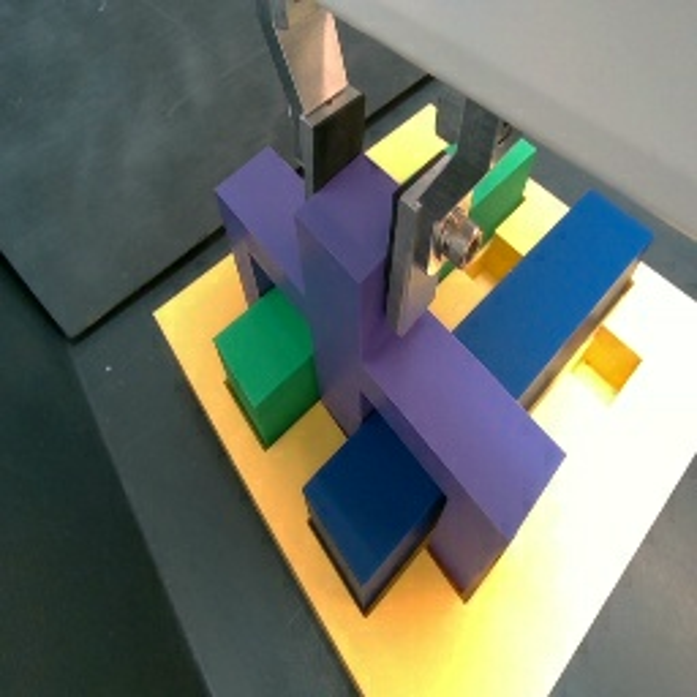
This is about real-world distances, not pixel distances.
<question>distance the spot at pixel (x=181, y=39) and the spot at pixel (x=39, y=619)</question>
<answer>30.2 centimetres</answer>
<question>What's the camera's distance to the spot at pixel (x=181, y=39)?</question>
<answer>Estimated at 32.1 centimetres.</answer>
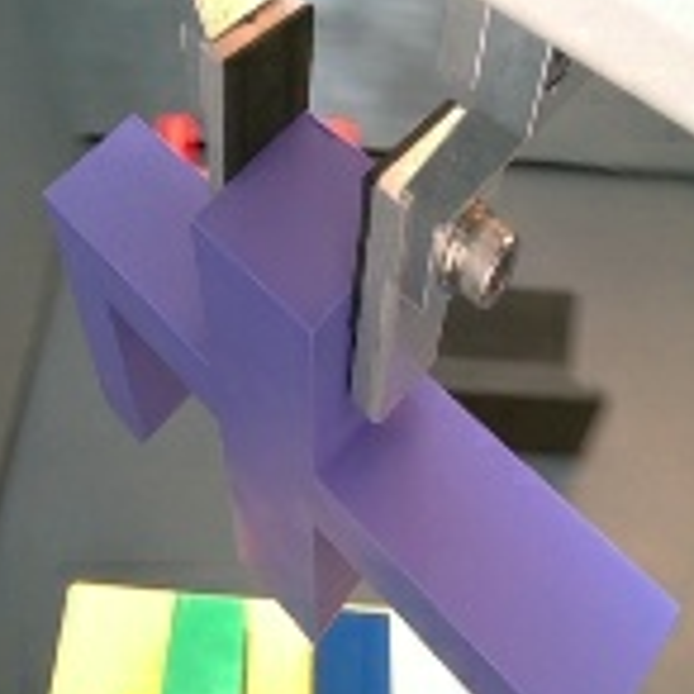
<question>distance the spot at pixel (x=658, y=168) and the spot at pixel (x=144, y=544)</question>
<answer>49.0 centimetres</answer>
<question>What's the camera's distance to the spot at pixel (x=487, y=468)?</question>
<answer>Estimated at 16.4 centimetres.</answer>
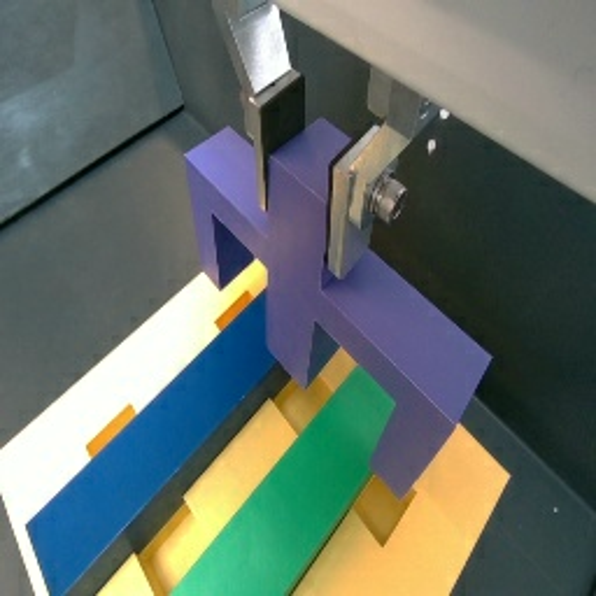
<question>distance the spot at pixel (x=178, y=382) and the spot at pixel (x=548, y=350)</question>
<answer>24.9 centimetres</answer>
<question>What's the camera's distance to the spot at pixel (x=580, y=313)?</question>
<answer>Estimated at 22.8 centimetres.</answer>
